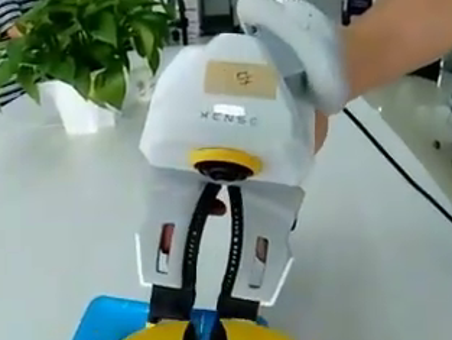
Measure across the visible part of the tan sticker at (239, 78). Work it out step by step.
True size ≈ 2.5 cm
Endpoints: (206, 75), (278, 82)
Size in pixels = √((278 − 206)² + (82 − 75)²) = 72 px
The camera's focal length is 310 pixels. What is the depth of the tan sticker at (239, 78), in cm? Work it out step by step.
Distance from the camera = focal length × true size ÷ size in pixels = 310 × 2.5 ÷ 72 = 10.8 cm
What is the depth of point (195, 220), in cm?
16.0
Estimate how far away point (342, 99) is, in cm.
10.9
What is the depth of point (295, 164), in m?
0.11
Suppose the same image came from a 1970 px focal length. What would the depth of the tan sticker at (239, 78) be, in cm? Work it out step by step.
Distance from the camera = focal length × true size ÷ size in pixels = 1970 × 2.5 ÷ 72 = 68.4 cm
